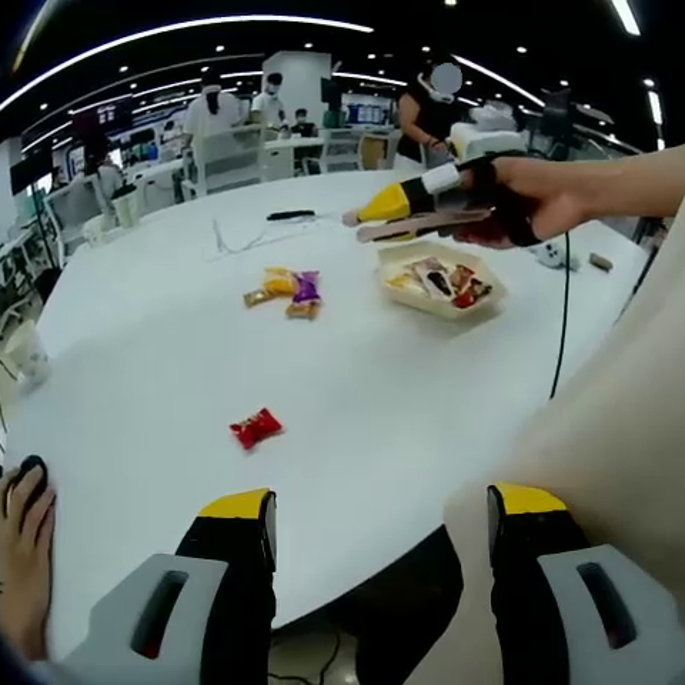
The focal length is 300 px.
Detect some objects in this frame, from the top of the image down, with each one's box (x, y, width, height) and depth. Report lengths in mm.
white game controller: [529, 243, 50, 28], 622 mm
purple candy packet: [293, 271, 28, 32], 422 mm
red candy packet: [230, 408, 53, 43], 266 mm

